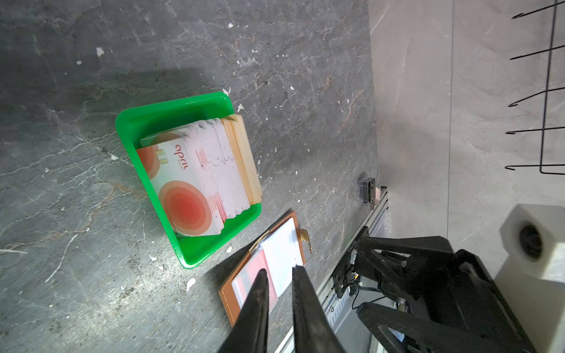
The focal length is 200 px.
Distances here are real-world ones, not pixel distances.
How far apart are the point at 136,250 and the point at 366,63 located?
0.619 meters

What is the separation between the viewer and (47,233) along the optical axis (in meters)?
0.140

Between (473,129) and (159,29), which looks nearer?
(159,29)

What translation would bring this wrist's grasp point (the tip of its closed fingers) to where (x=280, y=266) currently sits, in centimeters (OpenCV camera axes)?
(-0.2, 9.2, 21.1)

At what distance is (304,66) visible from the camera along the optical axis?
0.345 metres

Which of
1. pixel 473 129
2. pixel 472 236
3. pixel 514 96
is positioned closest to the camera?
pixel 514 96

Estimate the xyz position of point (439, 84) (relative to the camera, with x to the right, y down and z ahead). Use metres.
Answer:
(0.432, -0.211, 0.540)

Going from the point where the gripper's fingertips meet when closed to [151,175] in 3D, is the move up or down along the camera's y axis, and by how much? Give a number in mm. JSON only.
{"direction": "up", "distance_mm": 44}

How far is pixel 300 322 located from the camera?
0.227ft

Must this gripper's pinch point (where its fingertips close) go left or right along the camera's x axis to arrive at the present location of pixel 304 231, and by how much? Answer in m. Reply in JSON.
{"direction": "right", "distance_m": 0.039}

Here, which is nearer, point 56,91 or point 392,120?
point 56,91

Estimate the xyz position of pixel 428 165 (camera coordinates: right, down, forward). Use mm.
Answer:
(456, -5, 616)

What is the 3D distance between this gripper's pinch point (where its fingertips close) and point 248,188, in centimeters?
12.1

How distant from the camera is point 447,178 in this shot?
595 mm

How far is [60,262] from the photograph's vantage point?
146 millimetres

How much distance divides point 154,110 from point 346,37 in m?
0.457

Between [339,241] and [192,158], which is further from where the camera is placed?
[339,241]

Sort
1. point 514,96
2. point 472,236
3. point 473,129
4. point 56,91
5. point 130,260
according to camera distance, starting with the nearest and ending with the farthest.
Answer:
point 56,91 → point 130,260 → point 514,96 → point 473,129 → point 472,236

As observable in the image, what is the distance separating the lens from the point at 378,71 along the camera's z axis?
0.618 metres

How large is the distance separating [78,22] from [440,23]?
70.3 centimetres

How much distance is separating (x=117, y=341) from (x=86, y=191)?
0.125 metres

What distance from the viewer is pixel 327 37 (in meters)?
0.395

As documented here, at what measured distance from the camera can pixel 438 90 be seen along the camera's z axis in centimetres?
54.5

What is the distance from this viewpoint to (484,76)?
481 mm

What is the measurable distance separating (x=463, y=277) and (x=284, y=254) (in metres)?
0.214

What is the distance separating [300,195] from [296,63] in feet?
0.685

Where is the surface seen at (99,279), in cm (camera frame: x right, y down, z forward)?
(-14.9, 8.6, 16.1)
